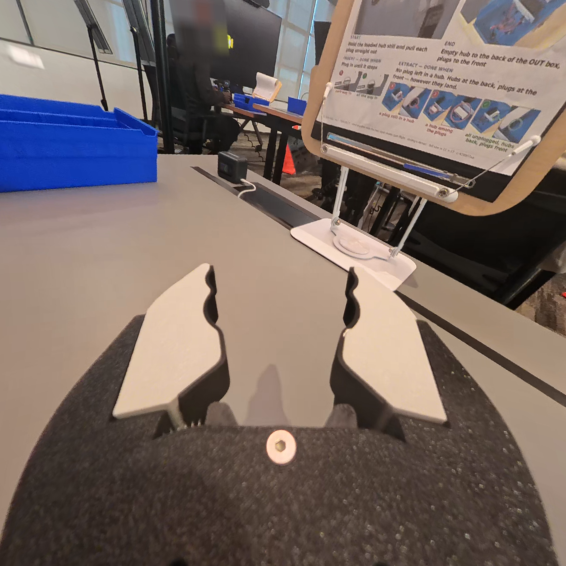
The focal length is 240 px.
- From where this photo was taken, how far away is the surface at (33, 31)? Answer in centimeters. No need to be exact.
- About 308 cm from the camera.
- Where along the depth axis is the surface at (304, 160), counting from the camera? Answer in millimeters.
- Around 2786 mm.
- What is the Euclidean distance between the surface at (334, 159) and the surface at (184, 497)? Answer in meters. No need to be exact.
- Just about 0.44 m.
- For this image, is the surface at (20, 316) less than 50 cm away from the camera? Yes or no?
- Yes.
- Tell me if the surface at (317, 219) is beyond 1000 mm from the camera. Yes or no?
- No.
